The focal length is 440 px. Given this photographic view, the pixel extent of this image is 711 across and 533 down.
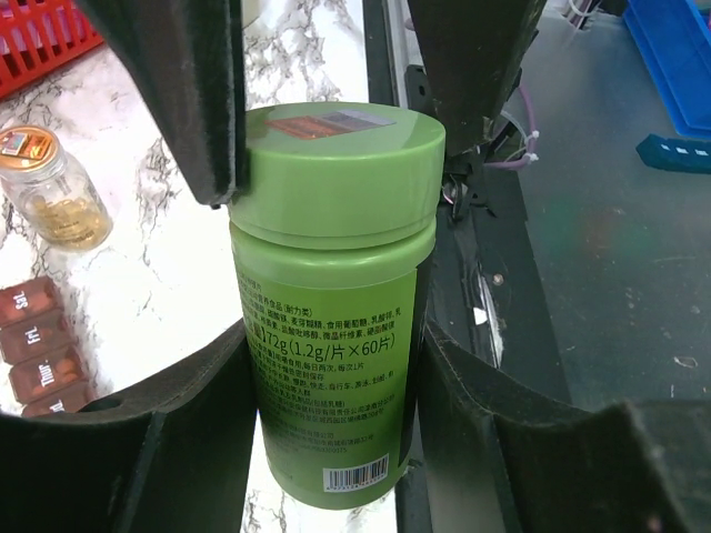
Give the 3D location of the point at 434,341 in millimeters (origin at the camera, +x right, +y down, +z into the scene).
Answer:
(20, 19, 116)

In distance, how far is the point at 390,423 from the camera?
0.380 ft

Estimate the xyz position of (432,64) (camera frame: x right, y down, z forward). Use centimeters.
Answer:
(2.1, -5.9, 12.2)

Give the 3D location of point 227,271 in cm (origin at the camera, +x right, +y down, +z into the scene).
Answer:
(-10.9, 0.0, 36.2)

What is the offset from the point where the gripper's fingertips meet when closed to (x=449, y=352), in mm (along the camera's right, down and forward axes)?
(29, 1, -42)

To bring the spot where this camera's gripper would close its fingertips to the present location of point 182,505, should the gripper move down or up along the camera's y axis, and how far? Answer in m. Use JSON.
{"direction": "down", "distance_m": 0.024}

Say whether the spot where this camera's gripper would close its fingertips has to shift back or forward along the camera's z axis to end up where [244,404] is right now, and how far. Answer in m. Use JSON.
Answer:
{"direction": "back", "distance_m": 0.031}

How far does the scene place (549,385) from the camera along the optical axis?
0.370 metres

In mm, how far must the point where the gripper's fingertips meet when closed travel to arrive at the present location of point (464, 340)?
252

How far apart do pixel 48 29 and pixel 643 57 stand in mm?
744

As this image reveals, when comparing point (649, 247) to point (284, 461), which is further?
point (649, 247)

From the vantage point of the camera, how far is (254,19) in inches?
20.22

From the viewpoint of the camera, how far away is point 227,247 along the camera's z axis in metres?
0.372

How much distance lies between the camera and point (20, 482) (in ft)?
0.150

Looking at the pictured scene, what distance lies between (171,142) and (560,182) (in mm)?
489

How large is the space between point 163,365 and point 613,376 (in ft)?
1.242

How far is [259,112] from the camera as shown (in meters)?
0.102

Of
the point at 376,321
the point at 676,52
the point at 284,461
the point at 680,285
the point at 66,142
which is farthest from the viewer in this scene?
the point at 676,52

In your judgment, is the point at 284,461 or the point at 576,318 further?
the point at 576,318

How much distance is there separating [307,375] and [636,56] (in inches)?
30.11

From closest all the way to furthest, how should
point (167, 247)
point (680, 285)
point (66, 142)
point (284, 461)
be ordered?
point (284, 461), point (167, 247), point (66, 142), point (680, 285)

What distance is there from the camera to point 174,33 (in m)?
0.062

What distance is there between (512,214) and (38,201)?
407 mm

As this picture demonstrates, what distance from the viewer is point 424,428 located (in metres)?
0.124

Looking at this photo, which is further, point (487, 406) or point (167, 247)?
point (167, 247)

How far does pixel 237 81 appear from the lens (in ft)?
0.221

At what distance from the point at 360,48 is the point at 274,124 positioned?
1.634 ft
